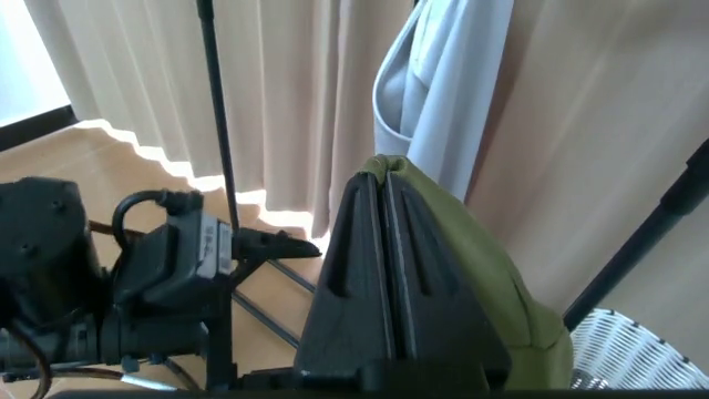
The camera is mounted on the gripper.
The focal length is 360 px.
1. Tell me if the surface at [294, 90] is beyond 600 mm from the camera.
yes
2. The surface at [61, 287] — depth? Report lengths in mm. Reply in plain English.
The camera is 241 mm from the surface at [61, 287].
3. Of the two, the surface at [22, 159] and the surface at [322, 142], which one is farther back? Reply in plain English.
The surface at [22, 159], I'd say.
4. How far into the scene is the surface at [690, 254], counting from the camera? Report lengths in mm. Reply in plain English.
The camera is 589 mm from the surface at [690, 254].
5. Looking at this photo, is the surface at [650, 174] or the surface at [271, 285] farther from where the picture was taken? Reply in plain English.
The surface at [271, 285] lies farther out.
